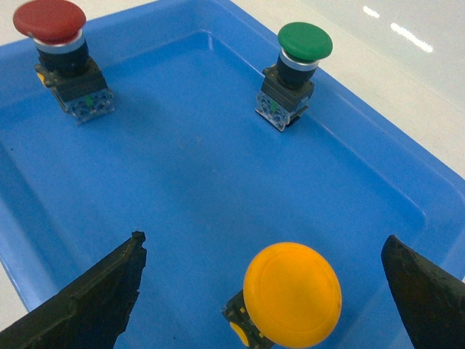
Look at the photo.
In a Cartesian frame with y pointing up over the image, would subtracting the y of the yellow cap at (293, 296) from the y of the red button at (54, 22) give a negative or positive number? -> positive
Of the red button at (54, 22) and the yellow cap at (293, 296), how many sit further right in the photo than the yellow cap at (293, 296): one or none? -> none
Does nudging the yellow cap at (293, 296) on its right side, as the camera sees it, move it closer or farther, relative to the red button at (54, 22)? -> closer
